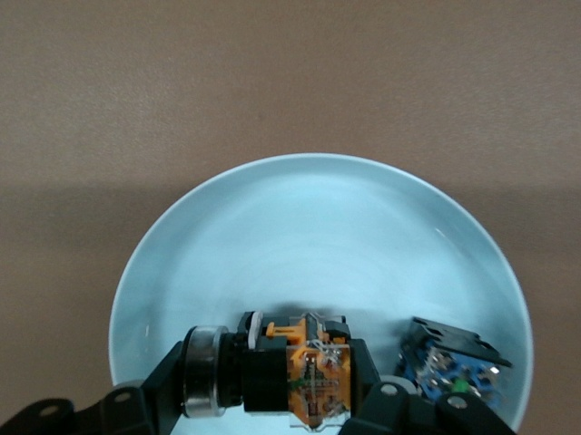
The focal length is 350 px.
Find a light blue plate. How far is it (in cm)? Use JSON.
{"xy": [295, 233], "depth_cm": 15.7}
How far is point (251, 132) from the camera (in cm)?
15.6
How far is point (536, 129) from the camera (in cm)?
14.7
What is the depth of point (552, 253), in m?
0.154
